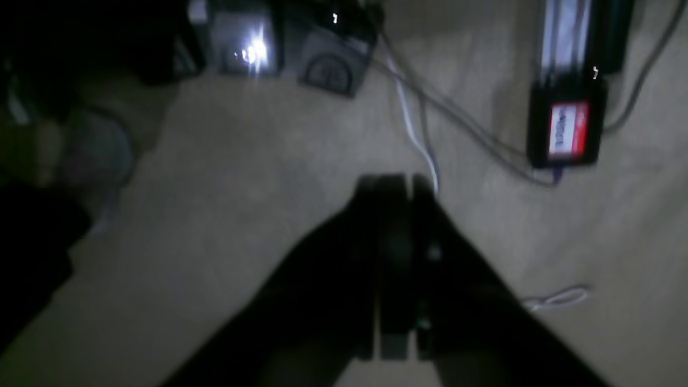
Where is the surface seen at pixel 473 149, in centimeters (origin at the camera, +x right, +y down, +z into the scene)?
(8.2, -2.8, 26.9)

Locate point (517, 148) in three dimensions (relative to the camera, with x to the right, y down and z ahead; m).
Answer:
(0.108, -0.028, 0.264)

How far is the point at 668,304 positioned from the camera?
30.4cm

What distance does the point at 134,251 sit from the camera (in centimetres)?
33.2

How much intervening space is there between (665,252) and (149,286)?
38.4 cm

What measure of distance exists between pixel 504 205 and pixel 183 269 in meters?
0.24

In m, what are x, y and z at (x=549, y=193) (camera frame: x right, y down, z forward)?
(0.136, 0.000, 0.276)

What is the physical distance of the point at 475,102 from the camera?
25.6cm

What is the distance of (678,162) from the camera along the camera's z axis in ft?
0.85

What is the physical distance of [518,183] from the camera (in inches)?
10.87

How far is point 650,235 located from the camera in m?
0.28

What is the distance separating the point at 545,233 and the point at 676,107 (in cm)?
10.9

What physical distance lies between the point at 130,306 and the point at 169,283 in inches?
1.83

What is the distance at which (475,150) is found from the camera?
0.27 meters

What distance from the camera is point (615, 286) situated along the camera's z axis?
0.993 feet

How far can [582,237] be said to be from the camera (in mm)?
288

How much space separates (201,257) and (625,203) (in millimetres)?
299

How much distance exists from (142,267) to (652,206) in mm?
366
